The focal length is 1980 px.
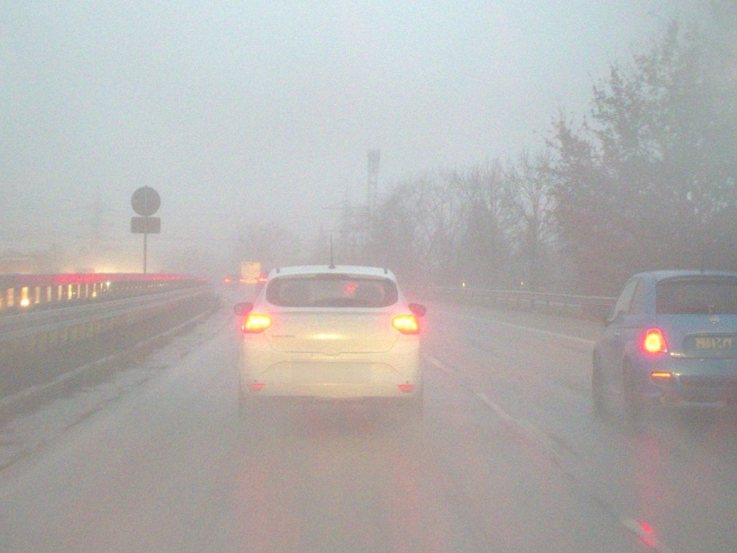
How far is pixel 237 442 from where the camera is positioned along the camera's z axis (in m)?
16.9

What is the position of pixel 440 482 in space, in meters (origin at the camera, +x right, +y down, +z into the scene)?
(0.62, 1.76, 17.08)

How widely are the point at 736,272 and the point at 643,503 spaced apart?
225cm

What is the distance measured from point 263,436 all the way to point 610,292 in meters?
3.53

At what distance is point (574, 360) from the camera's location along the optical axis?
710 inches

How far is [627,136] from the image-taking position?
17.9 metres

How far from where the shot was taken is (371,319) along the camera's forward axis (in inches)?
675

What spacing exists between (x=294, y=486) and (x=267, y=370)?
1011 millimetres

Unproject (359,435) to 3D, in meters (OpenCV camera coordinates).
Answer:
(-0.08, 1.36, 17.00)

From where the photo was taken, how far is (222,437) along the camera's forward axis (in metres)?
17.0

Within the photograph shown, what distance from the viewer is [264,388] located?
17.0 meters

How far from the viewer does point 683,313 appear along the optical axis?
1796 centimetres

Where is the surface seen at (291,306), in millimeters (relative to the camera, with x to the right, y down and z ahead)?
(-673, 261, 17181)

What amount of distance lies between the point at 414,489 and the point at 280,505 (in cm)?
116

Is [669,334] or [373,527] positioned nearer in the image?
[373,527]

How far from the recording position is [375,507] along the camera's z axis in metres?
17.0

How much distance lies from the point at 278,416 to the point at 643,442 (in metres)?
3.41

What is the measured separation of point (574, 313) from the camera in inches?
712

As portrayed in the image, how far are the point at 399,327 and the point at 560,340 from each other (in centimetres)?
176
